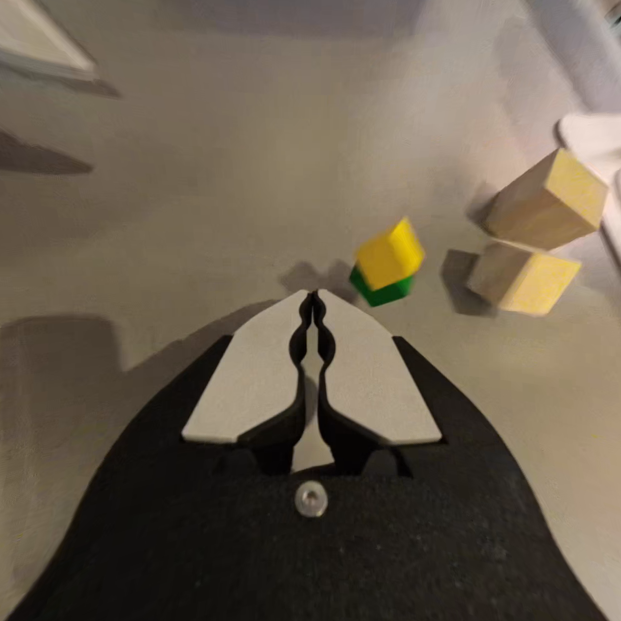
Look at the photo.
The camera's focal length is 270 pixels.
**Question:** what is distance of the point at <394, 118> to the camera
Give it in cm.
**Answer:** 23.8 cm

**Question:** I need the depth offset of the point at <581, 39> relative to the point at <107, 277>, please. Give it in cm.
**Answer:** 21.1 cm

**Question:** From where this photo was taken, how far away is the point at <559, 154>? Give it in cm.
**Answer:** 17.9 cm

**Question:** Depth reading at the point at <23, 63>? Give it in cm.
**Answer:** 9.3 cm

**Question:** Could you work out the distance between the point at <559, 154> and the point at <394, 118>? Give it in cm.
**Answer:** 12.8 cm

